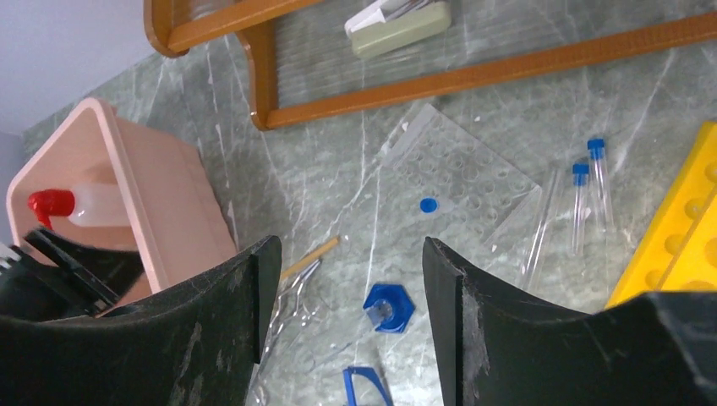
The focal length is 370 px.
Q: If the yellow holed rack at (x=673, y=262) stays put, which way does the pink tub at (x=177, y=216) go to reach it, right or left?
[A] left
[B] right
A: B
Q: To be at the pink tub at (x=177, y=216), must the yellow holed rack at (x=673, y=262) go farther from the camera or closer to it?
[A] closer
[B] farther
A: B
